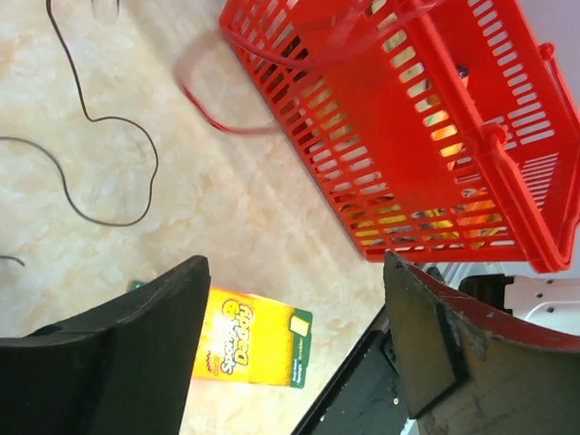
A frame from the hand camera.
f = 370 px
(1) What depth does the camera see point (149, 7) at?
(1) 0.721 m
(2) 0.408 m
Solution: 2
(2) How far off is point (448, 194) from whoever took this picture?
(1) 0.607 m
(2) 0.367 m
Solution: 2
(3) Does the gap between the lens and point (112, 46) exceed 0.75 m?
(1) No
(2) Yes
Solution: 1
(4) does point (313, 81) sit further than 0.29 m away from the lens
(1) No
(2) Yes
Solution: 2
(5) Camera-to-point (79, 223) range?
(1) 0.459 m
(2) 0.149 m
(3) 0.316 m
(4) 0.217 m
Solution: 3
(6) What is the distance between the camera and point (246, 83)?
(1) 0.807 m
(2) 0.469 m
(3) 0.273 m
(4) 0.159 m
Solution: 2
